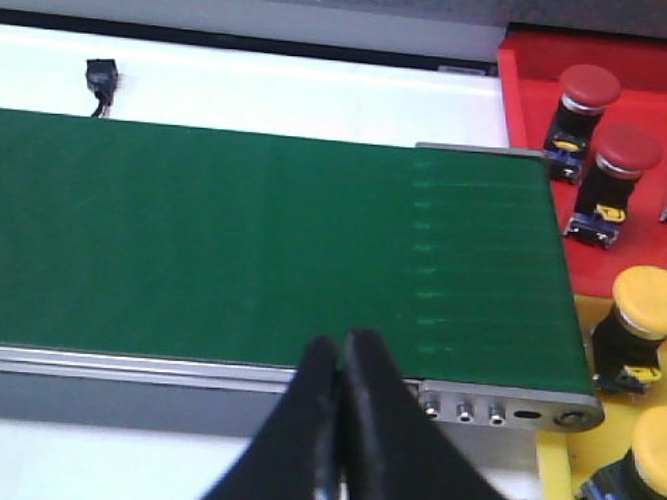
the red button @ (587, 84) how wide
0.037 m
